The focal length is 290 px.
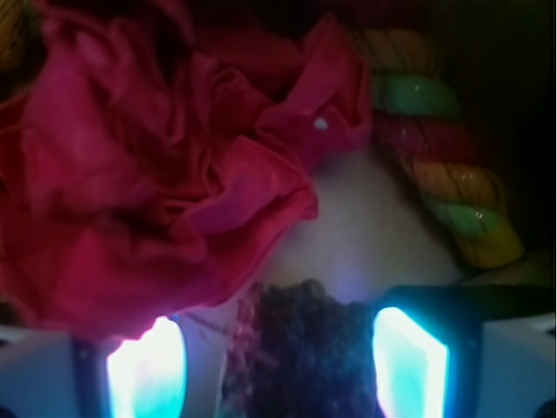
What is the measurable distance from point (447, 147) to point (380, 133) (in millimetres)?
14

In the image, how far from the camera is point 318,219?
7.0cm

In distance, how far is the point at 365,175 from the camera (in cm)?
7.1

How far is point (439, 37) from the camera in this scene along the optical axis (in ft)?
0.19

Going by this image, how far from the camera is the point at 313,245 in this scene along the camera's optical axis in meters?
0.07

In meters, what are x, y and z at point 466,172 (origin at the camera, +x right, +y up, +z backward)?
(0.042, 0.008, -0.057)

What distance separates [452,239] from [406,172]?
2.1 cm

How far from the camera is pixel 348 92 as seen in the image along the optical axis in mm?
58

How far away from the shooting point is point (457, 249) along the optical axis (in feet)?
0.23

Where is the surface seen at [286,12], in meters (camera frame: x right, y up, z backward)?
(0.005, 0.042, -0.059)

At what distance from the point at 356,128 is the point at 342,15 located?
2.2 cm

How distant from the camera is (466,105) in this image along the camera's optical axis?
0.203 feet

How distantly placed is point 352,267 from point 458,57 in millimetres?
53

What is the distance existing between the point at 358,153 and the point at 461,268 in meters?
0.04

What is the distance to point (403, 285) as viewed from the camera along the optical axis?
0.231 ft

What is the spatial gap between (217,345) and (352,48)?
0.07m

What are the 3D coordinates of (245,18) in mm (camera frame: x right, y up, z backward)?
(-4, 42, -61)

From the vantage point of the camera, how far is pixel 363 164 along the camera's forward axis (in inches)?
2.81
